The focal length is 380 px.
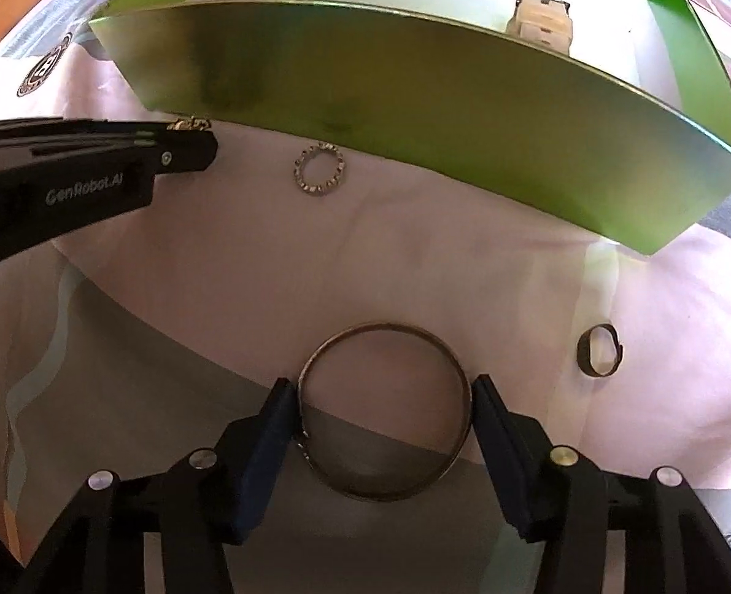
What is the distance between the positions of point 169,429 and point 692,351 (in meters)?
0.218

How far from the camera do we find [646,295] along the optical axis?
126mm

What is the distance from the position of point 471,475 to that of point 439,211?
9.8 centimetres

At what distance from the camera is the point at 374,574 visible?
105 millimetres

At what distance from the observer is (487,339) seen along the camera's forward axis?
5.00 inches

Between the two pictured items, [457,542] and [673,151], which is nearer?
[673,151]

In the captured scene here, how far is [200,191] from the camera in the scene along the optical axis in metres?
0.153

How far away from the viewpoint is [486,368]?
0.124m

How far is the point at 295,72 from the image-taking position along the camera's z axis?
0.117 meters

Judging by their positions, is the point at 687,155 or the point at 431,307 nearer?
the point at 687,155

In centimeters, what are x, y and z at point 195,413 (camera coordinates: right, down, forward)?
(-6.3, 4.3, 12.5)

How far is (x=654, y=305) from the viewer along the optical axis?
125 millimetres

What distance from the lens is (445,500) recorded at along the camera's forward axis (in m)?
0.112

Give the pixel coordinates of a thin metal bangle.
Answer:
(385, 411)

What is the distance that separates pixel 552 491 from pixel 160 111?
237 mm

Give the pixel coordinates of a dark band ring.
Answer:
(597, 349)

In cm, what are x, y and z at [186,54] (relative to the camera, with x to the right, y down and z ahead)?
(-7.7, -10.0, 12.1)

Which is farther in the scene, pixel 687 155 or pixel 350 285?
pixel 350 285

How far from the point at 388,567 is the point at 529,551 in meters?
0.050
